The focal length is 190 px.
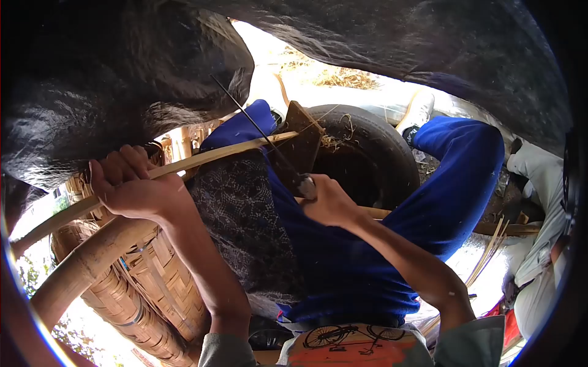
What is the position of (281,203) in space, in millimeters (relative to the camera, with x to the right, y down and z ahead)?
(-17, 57, 383)

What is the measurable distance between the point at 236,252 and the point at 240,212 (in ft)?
0.293

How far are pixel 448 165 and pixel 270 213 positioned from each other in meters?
0.365

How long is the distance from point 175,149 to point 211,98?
85.0 cm

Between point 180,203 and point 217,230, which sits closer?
point 180,203

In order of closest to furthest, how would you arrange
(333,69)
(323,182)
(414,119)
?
(323,182), (414,119), (333,69)

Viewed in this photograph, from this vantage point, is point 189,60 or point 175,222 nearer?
point 175,222

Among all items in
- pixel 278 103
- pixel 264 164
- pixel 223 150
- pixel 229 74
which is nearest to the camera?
pixel 223 150

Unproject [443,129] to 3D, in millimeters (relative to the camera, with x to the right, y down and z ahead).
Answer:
(426, -129, 382)

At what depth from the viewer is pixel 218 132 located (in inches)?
17.51

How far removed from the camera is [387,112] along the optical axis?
0.689 metres

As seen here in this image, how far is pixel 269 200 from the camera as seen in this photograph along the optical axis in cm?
33.0

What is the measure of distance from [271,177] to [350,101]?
0.524 meters

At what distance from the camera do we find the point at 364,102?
701 mm

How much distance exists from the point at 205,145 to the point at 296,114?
10.11 inches

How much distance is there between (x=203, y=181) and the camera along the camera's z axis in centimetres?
34.2

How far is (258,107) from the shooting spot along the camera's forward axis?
0.582 m

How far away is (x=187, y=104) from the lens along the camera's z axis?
16.45 inches

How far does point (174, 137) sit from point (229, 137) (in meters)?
0.903

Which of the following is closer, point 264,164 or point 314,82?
point 264,164

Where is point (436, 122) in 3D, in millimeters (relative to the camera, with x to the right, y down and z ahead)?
(484, -177, 464)

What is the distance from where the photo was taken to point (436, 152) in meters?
0.400

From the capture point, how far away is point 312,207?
12.09 inches
